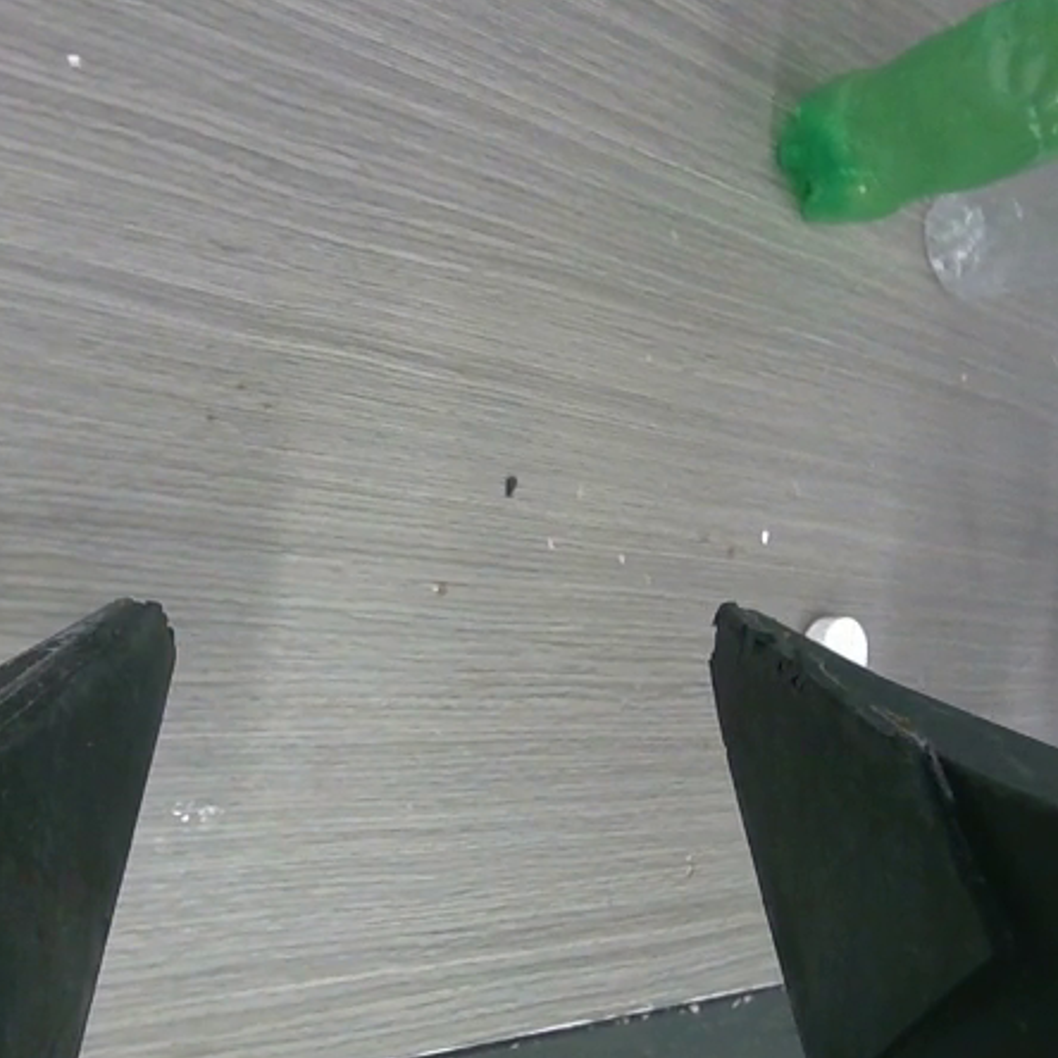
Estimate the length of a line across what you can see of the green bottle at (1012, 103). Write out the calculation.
True span ≈ 5.6 cm
Edge pixels: (977, 14), (1035, 160)
Apparent span = √((1035 − 977)² + (160 − 14)²) = 157 px
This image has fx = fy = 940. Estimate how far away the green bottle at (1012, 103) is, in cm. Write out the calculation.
Depth = focal length × true span / apparent span = 940 × 5.6 / 157 = 33.5 cm
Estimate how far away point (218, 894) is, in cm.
27.1
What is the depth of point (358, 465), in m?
0.295
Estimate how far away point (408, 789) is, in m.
0.304
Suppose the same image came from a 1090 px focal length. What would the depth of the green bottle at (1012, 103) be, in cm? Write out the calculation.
Depth = focal length × true span / apparent span = 1090 × 5.6 / 157 = 38.9 cm
